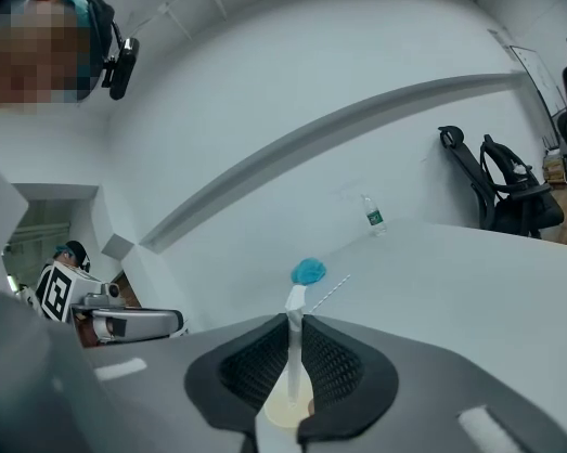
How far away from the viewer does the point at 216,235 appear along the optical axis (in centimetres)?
118.1

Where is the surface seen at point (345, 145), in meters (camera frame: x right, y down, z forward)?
(0.400, -0.542, 0.989)

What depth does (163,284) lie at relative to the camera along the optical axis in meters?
1.22

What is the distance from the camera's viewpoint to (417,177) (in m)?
0.92

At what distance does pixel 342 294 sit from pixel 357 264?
17.9 cm

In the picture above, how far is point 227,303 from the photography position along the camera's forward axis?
121.7 cm

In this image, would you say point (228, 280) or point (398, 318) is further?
point (228, 280)

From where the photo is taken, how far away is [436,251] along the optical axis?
1.138 ft

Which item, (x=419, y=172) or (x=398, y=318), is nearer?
(x=398, y=318)

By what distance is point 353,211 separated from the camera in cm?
101.0

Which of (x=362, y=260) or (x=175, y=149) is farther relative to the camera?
(x=175, y=149)

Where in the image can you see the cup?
[281,411]

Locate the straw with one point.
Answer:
(295,353)

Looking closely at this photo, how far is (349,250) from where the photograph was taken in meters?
0.77

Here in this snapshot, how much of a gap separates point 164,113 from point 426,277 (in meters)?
1.83

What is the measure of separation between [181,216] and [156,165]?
44.7 cm

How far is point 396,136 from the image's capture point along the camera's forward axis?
0.92 m

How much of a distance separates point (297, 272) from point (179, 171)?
41.23 inches

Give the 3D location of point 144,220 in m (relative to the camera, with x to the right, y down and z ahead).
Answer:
(-1.134, -0.063, 1.141)
